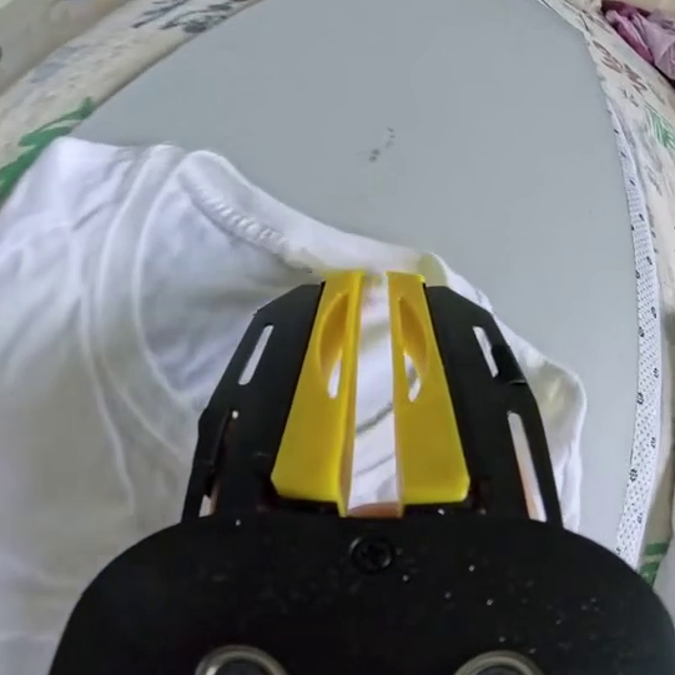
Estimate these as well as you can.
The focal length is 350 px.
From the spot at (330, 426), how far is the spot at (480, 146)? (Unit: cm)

Around 25.4 centimetres

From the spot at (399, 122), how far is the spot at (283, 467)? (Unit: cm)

Around 23.7 centimetres

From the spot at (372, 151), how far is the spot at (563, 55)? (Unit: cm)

Around 49.5 centimetres

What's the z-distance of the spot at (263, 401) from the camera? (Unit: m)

Around 0.079 metres

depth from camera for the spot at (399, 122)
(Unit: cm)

Around 21.6 centimetres

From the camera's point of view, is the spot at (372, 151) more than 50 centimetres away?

No

